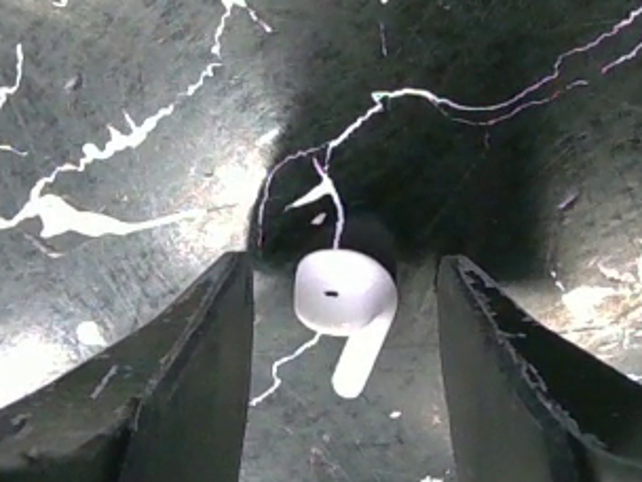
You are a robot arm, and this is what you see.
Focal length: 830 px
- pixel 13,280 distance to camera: 170 mm
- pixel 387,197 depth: 148 mm
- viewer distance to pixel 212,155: 150 mm
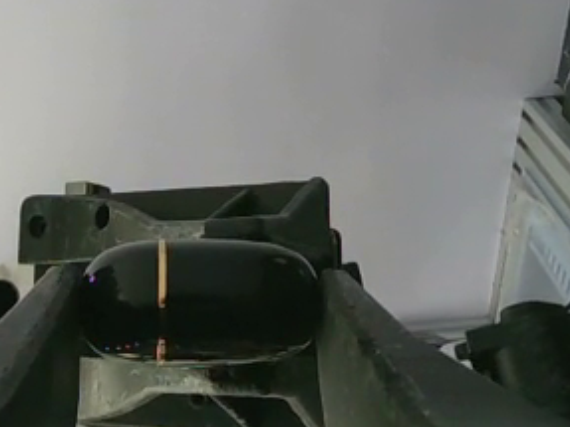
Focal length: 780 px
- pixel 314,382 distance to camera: 177 mm
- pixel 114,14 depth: 664 mm
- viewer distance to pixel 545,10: 712 mm
